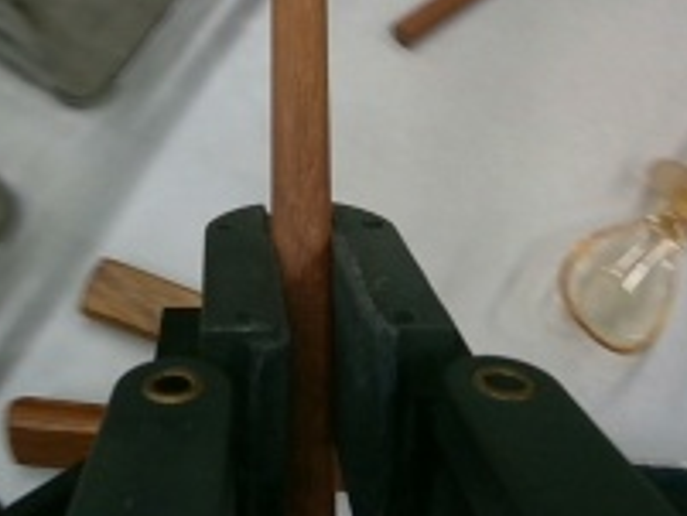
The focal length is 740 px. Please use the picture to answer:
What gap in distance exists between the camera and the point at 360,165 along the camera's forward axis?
0.686 feet

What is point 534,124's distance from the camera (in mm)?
217

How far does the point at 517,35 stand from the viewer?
227 mm

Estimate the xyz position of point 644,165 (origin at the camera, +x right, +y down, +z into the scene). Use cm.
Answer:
(8.1, -2.6, 21.6)

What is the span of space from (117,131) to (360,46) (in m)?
0.076

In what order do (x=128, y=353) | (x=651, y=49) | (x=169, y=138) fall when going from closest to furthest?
(x=128, y=353)
(x=169, y=138)
(x=651, y=49)

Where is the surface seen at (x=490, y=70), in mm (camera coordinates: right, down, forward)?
(42, -55, 222)

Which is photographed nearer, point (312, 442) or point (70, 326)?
point (312, 442)

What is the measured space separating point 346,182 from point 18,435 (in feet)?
0.349

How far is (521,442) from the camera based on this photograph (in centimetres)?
6.4

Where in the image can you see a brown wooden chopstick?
[295,25]

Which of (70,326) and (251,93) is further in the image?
(251,93)

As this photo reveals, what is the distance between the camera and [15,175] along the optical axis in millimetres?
200

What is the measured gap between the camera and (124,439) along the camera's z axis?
6.2 centimetres

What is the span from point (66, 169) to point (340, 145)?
78mm

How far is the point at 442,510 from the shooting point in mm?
75

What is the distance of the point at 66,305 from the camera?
190mm

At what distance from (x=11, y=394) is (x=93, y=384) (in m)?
0.021
